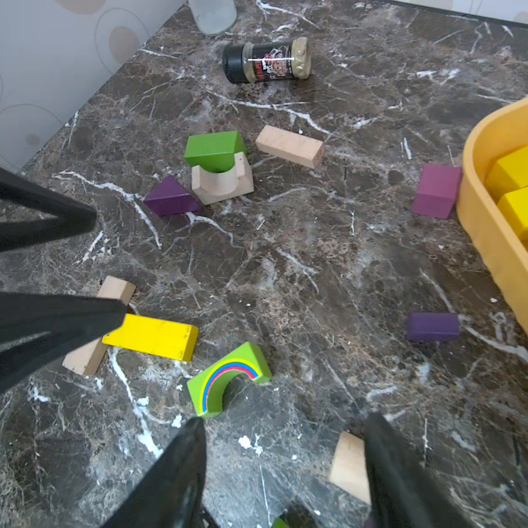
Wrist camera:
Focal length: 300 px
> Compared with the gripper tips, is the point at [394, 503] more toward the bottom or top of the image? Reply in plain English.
The point at [394, 503] is closer to the bottom edge than the gripper tips.
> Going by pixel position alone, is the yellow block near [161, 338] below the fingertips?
No.
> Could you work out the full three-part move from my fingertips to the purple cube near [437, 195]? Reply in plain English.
Getting the fingertips onto the purple cube near [437, 195] requires moving 12.4 centimetres right, 2.4 centimetres up and 17.9 centimetres forward.
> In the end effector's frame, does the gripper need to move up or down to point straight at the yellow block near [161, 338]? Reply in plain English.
For pointing at the yellow block near [161, 338], the required vertical shift in gripper coordinates is down.
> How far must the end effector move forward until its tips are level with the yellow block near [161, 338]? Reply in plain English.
Projected onto the approach axis, the distance from the fingertips to the yellow block near [161, 338] comes to 14.8 centimetres.
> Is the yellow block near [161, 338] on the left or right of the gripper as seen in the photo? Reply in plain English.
To line up with the yellow block near [161, 338], the gripper must shift left.
